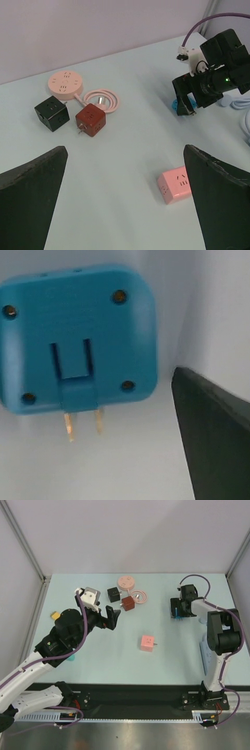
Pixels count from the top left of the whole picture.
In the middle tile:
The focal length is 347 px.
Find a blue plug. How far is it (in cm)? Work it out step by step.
Pixel: (71, 334)
Opposite edges: (61, 270), (80, 411)
Size in the image = √((80 − 61)² + (411 − 270)²) = 142 px
Physical size ≈ 6.1 cm
Distance = focal length × physical size / size in the image = 347 × 6.1 / 142 = 14.9 cm
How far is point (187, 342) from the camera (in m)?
0.163
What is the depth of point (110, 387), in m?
0.150
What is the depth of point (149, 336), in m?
0.143
